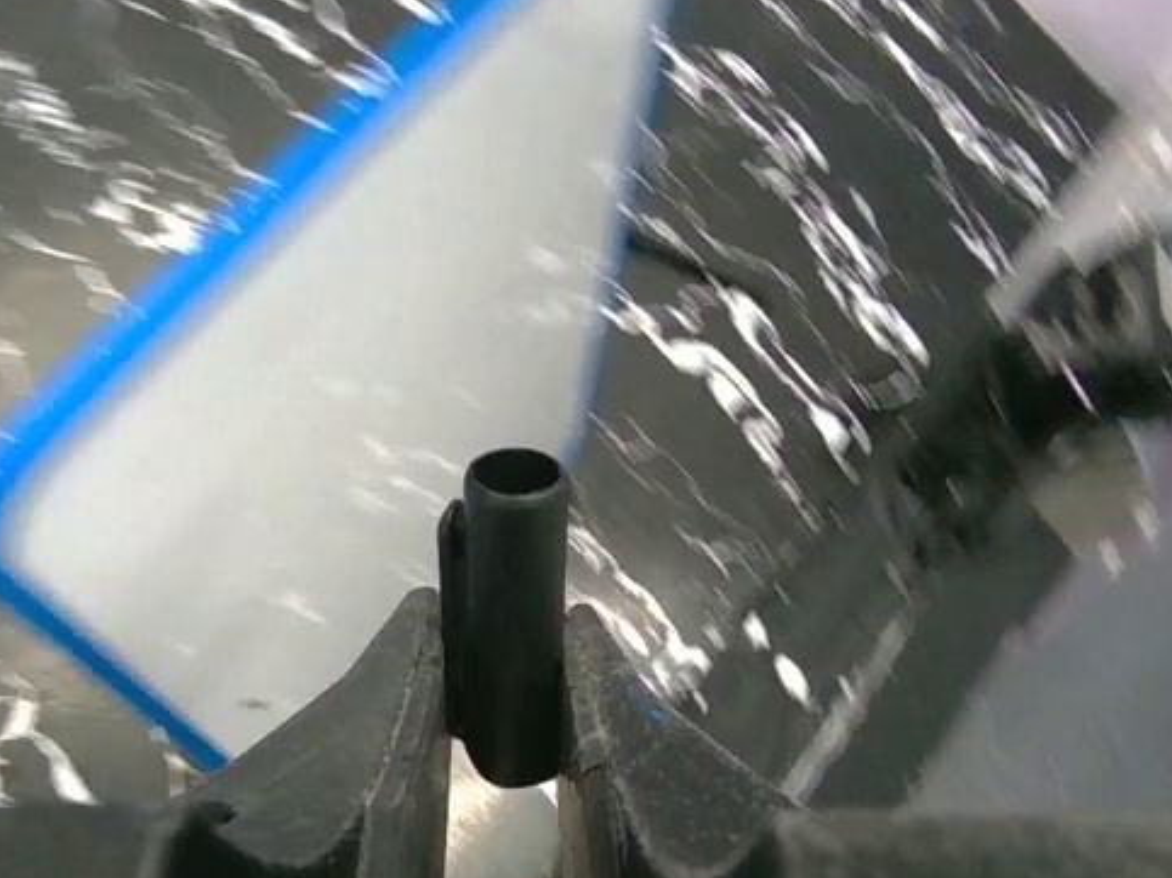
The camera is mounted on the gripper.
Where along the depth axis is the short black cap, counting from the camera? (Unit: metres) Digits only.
0.115
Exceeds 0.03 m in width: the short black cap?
no
